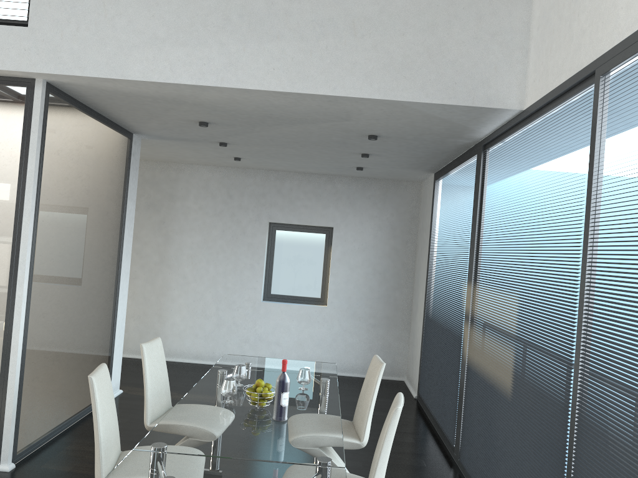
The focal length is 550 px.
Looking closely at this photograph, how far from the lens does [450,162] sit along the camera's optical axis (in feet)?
18.9

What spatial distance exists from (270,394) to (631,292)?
1925mm

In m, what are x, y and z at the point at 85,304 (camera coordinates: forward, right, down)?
(4.84, -2.04, 0.58)

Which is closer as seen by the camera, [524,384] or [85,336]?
[524,384]

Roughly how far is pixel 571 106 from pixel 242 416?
2.41 m

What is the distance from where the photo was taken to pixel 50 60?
145 inches

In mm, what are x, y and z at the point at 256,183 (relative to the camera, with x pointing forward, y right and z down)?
(7561, -857, -763)

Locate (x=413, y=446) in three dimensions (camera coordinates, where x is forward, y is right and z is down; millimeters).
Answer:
(4903, 838, 1844)

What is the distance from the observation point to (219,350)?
7522 millimetres

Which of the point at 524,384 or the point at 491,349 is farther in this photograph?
the point at 491,349

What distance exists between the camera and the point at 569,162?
9.63ft

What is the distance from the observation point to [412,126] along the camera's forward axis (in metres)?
4.35

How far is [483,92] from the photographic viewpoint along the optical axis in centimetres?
364

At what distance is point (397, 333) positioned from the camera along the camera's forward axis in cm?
750

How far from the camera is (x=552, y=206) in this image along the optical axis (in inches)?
122

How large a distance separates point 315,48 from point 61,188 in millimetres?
2212

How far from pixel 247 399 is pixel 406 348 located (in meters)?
4.65

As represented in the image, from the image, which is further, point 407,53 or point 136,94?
point 136,94

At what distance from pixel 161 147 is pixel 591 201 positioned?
16.2ft

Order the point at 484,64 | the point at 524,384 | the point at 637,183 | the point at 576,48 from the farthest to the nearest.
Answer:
the point at 484,64
the point at 524,384
the point at 576,48
the point at 637,183

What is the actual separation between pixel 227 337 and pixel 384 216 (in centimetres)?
269

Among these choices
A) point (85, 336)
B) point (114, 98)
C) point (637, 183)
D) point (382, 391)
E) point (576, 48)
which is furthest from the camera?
point (382, 391)

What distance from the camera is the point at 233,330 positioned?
7524mm
